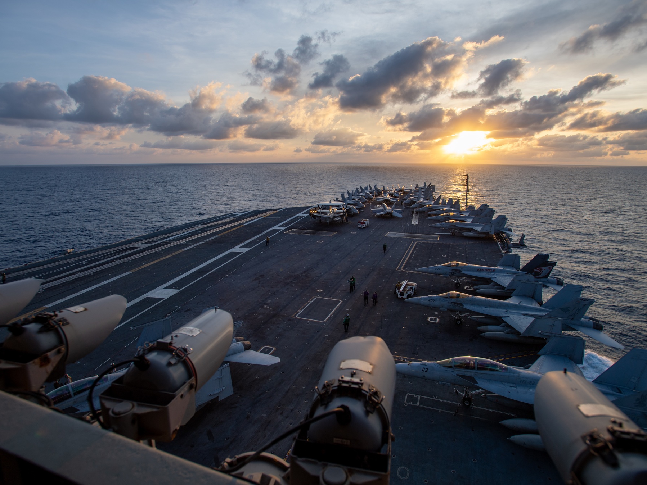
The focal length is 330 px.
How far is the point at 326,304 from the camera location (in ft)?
108

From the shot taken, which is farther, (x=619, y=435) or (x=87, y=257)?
(x=87, y=257)

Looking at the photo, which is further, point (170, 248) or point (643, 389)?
point (170, 248)

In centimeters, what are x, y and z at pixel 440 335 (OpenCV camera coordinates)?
(977, 779, 2754)

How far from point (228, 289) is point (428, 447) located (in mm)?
25309

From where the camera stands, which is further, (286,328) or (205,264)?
(205,264)

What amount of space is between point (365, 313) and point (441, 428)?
44.3 ft

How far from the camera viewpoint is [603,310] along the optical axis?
1623 inches

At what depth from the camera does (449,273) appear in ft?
124

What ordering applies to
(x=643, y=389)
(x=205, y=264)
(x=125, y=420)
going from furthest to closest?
(x=205, y=264) → (x=643, y=389) → (x=125, y=420)

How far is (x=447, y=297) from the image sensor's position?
30.0m

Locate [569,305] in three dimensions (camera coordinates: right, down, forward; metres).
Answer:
(19.68, 5.05, 26.42)

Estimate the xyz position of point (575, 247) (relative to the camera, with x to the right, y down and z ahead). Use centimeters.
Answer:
(5079, 112, 6645)

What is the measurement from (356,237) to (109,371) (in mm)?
55222

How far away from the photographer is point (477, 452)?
16.7 m

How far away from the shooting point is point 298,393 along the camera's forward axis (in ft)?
67.8

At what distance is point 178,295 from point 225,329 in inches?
1177

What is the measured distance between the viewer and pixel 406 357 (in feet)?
79.8

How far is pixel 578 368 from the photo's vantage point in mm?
22065

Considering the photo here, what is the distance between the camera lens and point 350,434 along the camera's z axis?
4935 mm

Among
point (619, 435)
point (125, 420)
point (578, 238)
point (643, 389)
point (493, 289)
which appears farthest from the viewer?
point (578, 238)

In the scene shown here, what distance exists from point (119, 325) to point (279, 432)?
20254 mm

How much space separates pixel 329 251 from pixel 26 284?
44127mm
